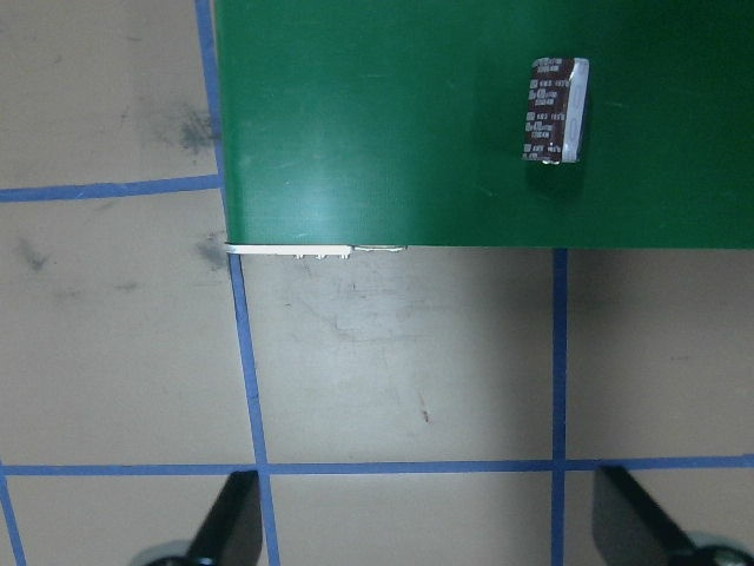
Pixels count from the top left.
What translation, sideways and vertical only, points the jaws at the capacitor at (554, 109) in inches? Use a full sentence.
The horizontal and vertical correction to target the capacitor at (554, 109) is 3.2 inches right and 5.4 inches up.
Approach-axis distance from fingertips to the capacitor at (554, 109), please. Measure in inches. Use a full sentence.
Projected onto the approach axis, the distance from the fingertips to the capacitor at (554, 109) comes to 5.9 inches.
